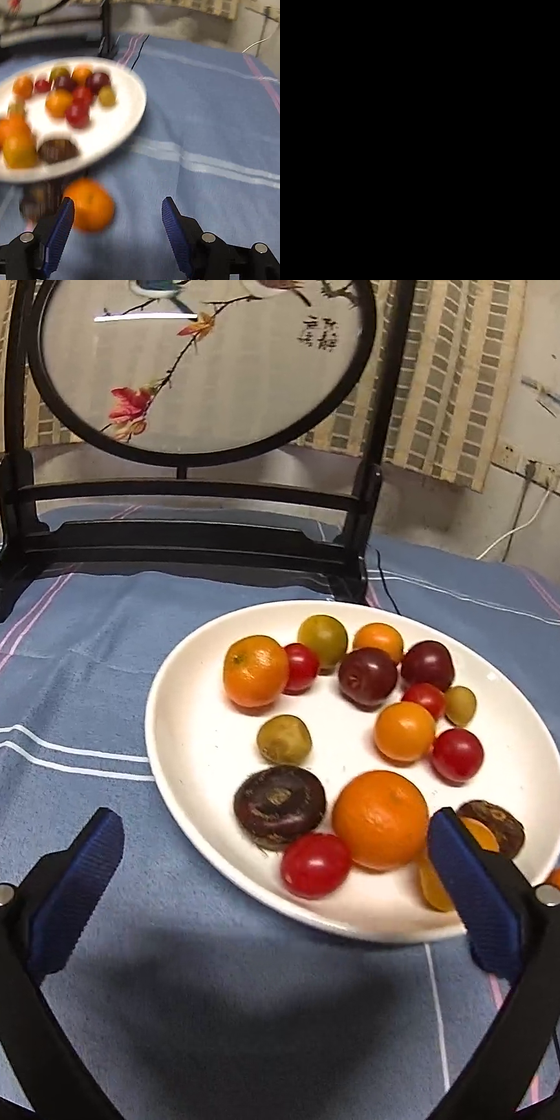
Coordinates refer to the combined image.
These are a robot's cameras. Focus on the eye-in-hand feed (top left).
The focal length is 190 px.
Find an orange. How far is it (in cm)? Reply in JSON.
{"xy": [91, 205], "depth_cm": 14.2}
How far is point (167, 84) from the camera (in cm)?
31.2
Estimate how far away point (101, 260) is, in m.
0.137
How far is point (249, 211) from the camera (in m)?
0.156
